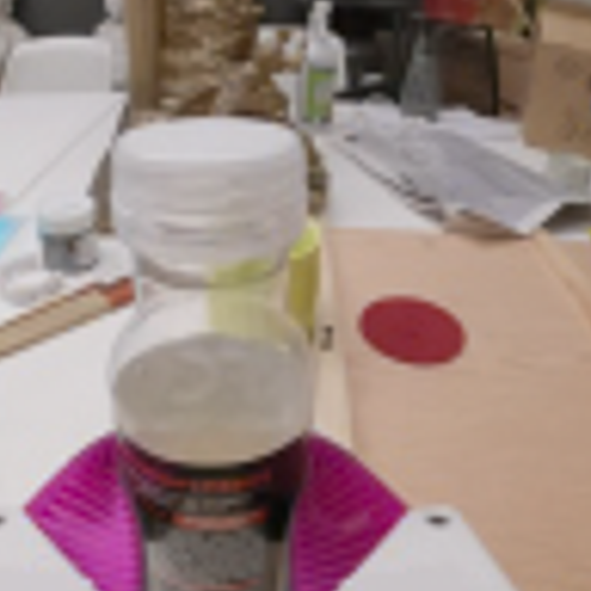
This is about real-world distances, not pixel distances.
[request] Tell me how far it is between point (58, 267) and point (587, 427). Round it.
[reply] 48 cm
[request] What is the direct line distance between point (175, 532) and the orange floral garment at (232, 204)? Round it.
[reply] not in this picture
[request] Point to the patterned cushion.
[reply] not found
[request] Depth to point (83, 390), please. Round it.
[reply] 35 cm
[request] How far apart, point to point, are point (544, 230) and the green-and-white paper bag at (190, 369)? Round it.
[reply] not in this picture
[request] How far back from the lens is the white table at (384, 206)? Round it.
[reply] 67 cm
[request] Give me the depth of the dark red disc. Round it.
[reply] 44 cm
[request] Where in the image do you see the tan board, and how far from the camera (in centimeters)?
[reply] (563, 403), 38 cm
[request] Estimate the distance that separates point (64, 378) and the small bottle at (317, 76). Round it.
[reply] 67 cm
